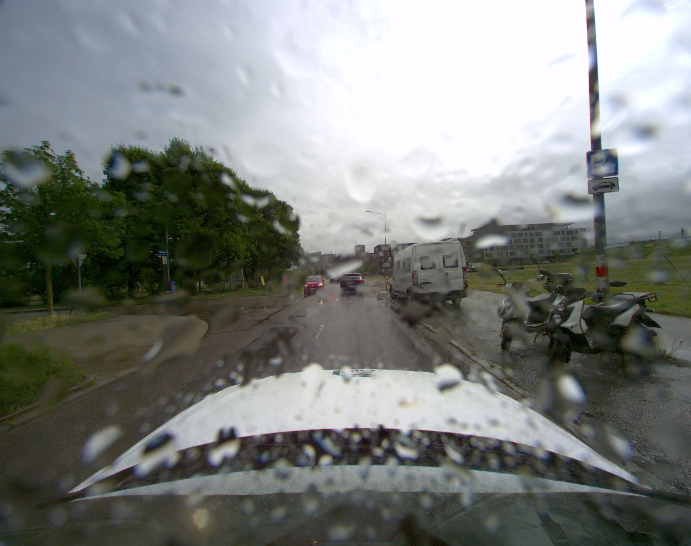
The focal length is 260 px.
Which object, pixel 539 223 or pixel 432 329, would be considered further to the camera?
pixel 432 329

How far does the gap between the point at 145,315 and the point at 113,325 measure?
3454 millimetres

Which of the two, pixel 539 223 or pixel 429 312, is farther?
pixel 429 312

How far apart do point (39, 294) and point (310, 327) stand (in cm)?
4253

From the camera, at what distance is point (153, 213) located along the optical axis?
73.9ft

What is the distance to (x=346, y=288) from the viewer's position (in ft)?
58.8

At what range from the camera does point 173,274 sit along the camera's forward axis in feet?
79.4

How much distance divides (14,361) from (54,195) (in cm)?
999

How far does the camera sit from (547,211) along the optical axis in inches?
178

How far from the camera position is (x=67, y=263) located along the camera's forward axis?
23.3 m

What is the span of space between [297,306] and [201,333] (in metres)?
5.18

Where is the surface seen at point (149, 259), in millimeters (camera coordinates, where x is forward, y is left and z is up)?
(23684, 18387, 1074)

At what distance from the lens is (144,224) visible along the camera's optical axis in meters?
20.6

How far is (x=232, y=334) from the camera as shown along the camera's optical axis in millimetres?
7166

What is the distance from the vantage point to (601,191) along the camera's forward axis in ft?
13.5

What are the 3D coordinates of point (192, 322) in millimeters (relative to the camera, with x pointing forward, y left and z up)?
(9970, 6095, -1931)

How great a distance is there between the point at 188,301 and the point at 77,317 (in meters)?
7.84

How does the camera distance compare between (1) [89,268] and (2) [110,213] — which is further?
(1) [89,268]

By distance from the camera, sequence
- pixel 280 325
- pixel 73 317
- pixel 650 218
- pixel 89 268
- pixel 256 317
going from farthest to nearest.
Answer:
1. pixel 89 268
2. pixel 73 317
3. pixel 256 317
4. pixel 280 325
5. pixel 650 218

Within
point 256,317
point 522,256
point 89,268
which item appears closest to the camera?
point 256,317

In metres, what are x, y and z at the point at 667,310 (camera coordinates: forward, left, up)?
(6.07, -7.44, -0.90)

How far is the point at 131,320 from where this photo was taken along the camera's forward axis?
10.7 metres

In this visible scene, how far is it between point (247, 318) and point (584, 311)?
9704 millimetres
